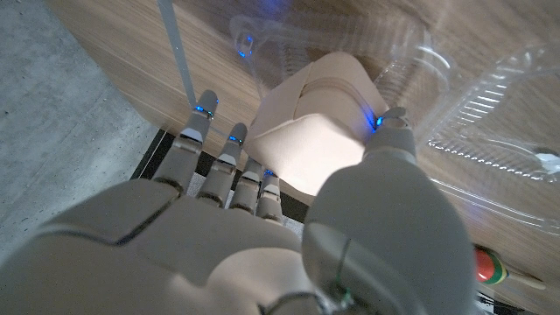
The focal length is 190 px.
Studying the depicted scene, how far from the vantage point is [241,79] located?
9.71 inches

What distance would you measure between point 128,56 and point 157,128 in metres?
0.407

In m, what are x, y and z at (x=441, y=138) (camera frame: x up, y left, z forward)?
(0.022, -0.166, 0.195)

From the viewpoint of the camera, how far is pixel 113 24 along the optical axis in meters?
0.263

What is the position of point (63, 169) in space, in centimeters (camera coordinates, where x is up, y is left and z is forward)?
(-1.5, 49.9, 45.5)

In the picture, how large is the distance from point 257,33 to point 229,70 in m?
0.076

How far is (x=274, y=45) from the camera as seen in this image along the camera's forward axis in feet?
0.604

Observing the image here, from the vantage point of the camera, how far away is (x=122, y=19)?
0.246 m

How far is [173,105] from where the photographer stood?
424 millimetres

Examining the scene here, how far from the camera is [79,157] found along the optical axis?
1.578 feet

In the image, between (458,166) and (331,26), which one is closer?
(331,26)

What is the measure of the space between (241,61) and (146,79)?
0.253m

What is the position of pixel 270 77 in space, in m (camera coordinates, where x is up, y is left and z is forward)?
(0.090, 0.006, 0.222)

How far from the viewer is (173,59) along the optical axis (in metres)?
0.273

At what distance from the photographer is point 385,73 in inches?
6.35

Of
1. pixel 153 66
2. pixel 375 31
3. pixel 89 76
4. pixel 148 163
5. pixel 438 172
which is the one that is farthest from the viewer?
pixel 148 163

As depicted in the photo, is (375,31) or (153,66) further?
(153,66)

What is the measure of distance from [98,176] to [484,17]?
804mm

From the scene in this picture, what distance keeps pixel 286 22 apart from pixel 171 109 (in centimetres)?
39.0

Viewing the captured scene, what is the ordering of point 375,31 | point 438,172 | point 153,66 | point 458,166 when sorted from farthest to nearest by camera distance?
point 153,66, point 438,172, point 458,166, point 375,31

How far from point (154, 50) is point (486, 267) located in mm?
654

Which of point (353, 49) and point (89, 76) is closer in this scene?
point (353, 49)

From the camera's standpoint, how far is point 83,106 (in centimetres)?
42.8
